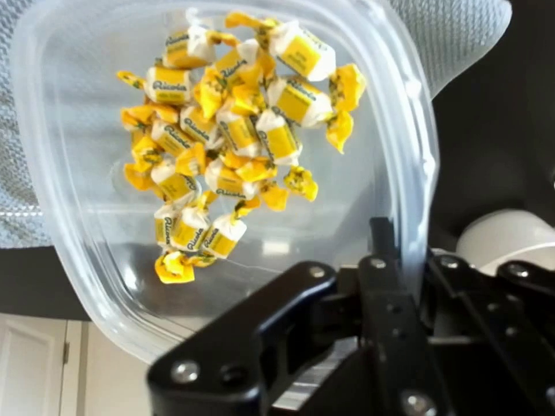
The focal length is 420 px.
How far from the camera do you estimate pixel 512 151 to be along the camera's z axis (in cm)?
45.6

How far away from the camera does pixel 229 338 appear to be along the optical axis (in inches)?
3.87

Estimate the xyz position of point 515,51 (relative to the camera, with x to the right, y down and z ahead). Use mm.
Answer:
(198, -130, 337)

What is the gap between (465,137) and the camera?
1.376ft

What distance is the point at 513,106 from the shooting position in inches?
15.50

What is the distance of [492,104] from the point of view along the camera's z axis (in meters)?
0.385

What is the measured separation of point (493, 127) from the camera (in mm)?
414

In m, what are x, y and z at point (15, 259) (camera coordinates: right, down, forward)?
(-0.260, 0.052, 0.449)

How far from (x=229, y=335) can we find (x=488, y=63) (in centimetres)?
34.0

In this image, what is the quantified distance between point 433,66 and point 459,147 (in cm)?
15.0

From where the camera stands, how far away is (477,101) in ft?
1.240

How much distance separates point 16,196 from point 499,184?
1.674ft

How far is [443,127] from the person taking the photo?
0.400 m

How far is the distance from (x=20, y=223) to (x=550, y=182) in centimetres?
59.6

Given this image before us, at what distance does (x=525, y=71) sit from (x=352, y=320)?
1.122 feet

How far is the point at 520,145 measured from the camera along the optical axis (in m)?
0.448

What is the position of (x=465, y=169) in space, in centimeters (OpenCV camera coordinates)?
(21.5, -4.4, 46.8)
